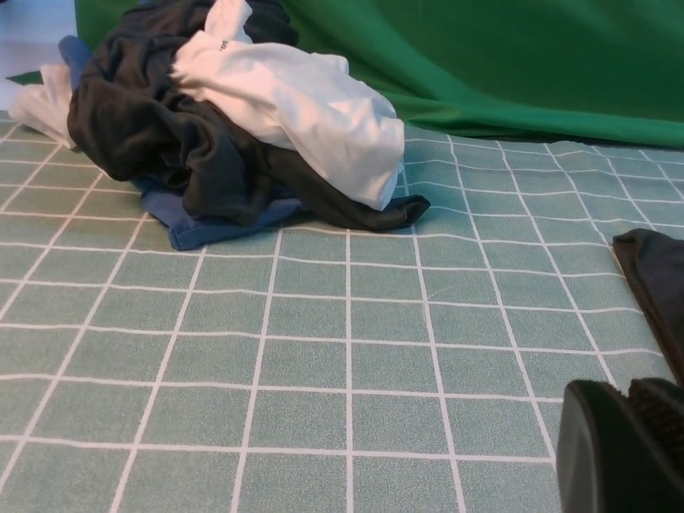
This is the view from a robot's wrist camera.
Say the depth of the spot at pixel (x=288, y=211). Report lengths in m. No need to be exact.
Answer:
0.44 meters
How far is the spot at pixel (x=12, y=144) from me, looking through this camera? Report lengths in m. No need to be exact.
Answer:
0.53 meters
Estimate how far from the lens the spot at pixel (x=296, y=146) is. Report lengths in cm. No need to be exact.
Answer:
41 centimeters
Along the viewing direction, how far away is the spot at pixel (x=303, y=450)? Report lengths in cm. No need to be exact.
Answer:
29 centimeters
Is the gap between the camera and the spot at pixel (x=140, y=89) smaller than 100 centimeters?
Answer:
yes
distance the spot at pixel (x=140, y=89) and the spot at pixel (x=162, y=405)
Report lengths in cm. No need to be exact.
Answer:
20 centimeters
